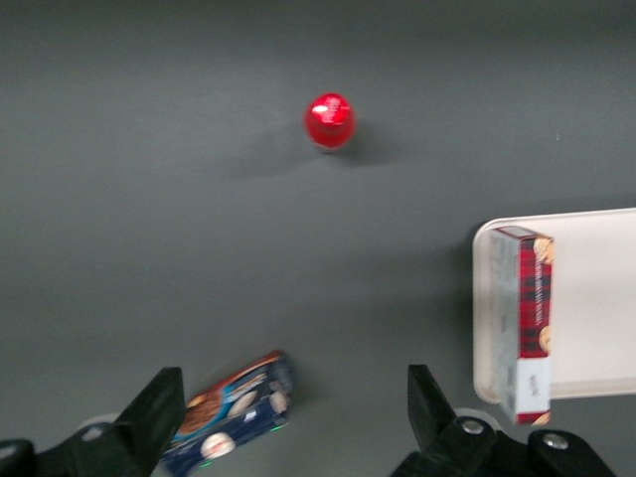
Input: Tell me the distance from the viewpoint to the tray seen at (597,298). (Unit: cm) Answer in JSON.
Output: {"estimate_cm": 53.1}
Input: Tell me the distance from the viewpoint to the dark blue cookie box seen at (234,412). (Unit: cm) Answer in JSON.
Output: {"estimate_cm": 47.3}
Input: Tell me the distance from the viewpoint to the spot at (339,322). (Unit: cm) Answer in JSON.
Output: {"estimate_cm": 53.4}
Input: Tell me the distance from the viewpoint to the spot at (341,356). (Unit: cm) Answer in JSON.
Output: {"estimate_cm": 54.3}
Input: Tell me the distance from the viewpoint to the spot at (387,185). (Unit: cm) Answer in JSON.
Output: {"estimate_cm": 49.8}
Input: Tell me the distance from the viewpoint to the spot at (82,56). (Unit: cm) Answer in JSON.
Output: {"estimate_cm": 46.7}
